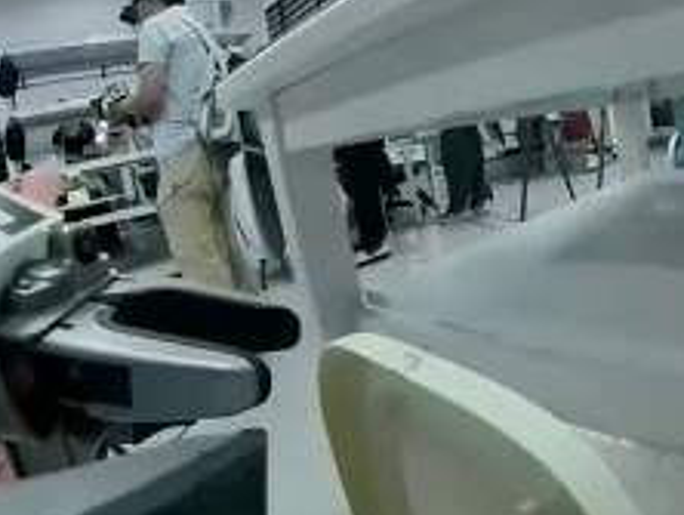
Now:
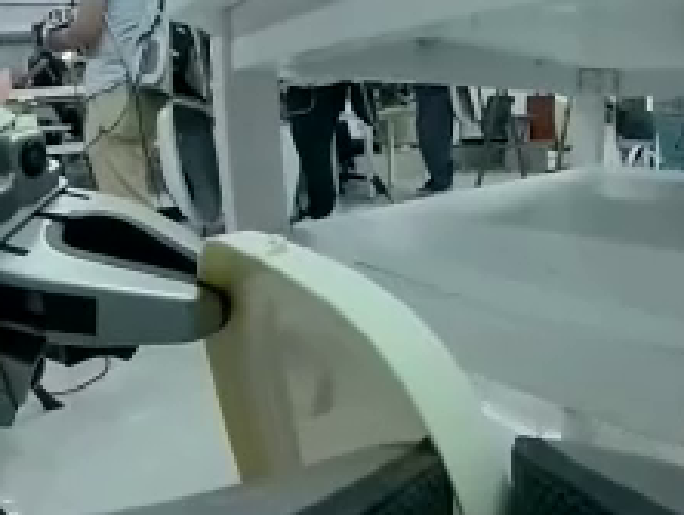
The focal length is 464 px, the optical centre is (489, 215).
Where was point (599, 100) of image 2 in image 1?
[638, 109]
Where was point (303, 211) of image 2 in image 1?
[357, 245]
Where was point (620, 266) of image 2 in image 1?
out of view
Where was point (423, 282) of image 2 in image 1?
[506, 339]
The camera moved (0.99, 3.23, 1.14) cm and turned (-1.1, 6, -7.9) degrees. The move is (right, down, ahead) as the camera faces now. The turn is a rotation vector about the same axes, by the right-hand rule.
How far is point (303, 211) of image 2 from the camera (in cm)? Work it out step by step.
Match in image 1: (357, 245)
Lens distortion: too large to triangulate
Depth: about 289.8 cm
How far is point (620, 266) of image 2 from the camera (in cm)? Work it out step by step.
Match in image 1: out of view, so can't triangulate
Depth: about 28.8 cm
